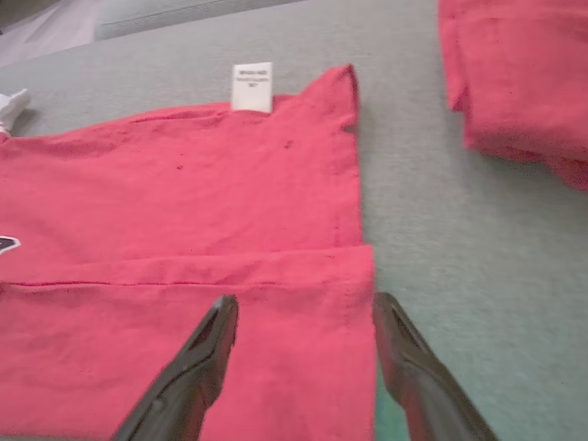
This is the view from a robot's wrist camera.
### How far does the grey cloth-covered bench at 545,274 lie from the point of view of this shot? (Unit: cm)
14.9 centimeters

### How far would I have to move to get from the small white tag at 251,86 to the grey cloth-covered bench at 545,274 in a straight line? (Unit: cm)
20.2 centimeters

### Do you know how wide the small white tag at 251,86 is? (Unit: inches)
1.1 inches

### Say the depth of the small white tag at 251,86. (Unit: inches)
9.0 inches

